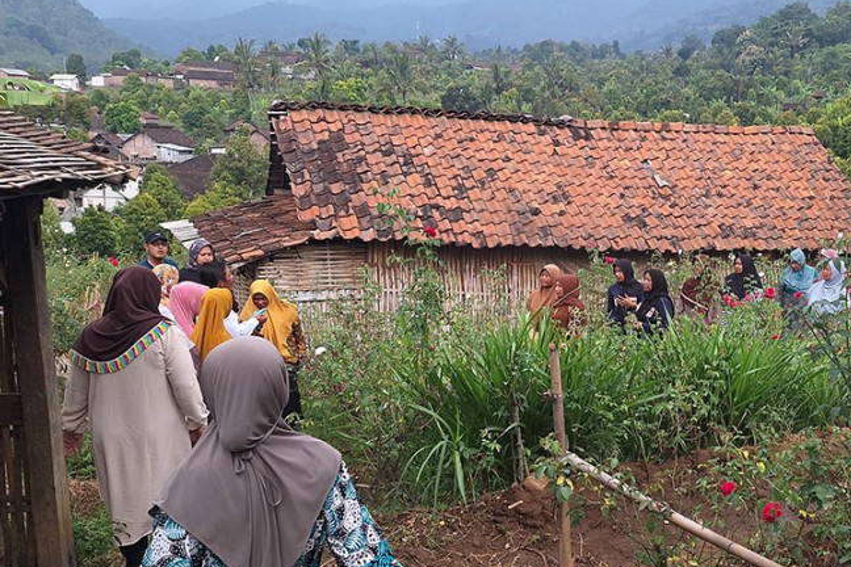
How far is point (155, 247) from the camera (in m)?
6.717
